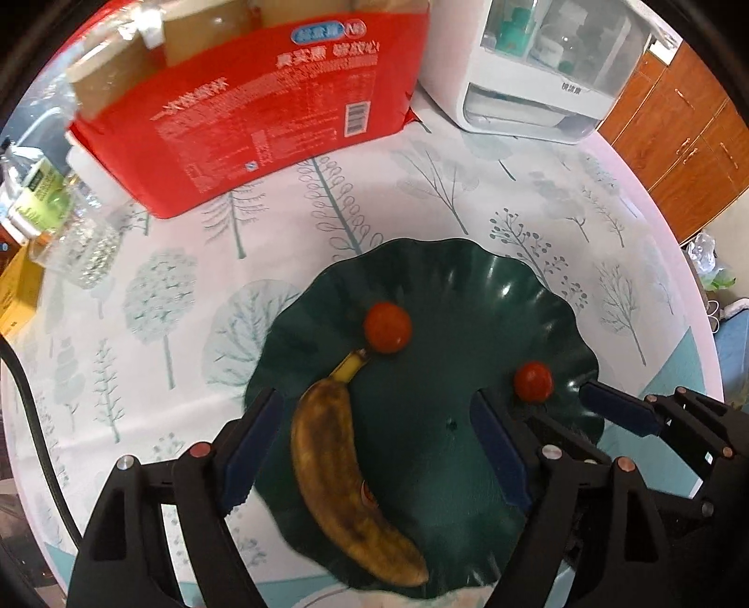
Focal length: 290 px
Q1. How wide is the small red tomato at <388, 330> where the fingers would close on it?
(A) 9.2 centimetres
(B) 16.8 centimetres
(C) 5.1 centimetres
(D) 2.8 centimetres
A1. (D)

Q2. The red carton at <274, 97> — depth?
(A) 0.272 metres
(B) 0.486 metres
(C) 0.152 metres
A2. (C)

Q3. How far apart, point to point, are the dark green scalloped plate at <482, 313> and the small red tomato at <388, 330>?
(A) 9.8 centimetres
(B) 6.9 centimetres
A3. (B)

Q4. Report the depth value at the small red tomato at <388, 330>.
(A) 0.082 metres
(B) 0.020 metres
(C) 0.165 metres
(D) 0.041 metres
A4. (C)

